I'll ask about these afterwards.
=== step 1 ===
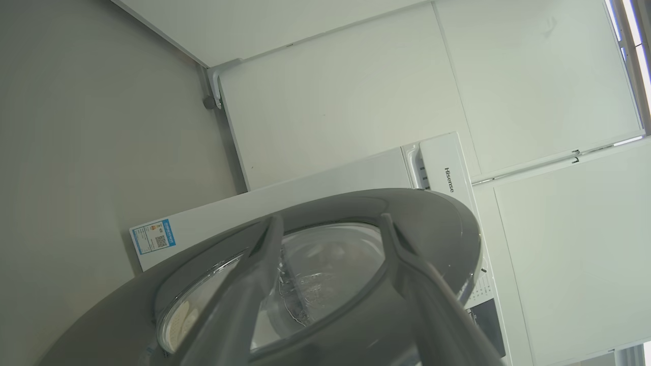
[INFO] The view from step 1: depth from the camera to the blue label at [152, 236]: 20.2 in.
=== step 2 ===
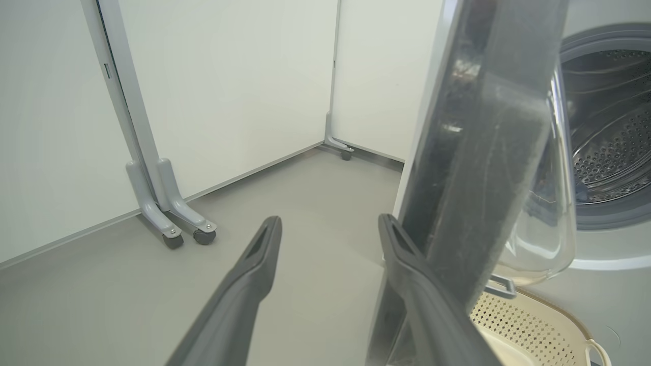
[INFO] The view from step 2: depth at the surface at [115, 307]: 18.0 in.
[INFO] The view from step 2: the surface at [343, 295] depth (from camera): 22.8 in.
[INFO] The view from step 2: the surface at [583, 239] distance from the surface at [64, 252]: 41.8 in.
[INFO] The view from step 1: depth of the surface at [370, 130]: 37.7 in.
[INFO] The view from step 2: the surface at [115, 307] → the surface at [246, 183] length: 20.5 in.
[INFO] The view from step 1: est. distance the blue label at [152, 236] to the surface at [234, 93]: 27.7 in.
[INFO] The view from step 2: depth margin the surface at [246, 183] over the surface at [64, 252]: 14.1 in.
